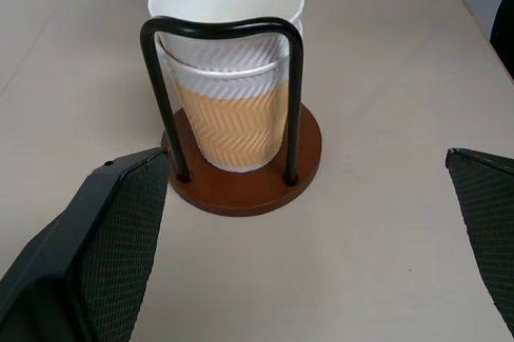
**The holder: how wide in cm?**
7.1 cm.

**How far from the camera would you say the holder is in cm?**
23.9 cm.

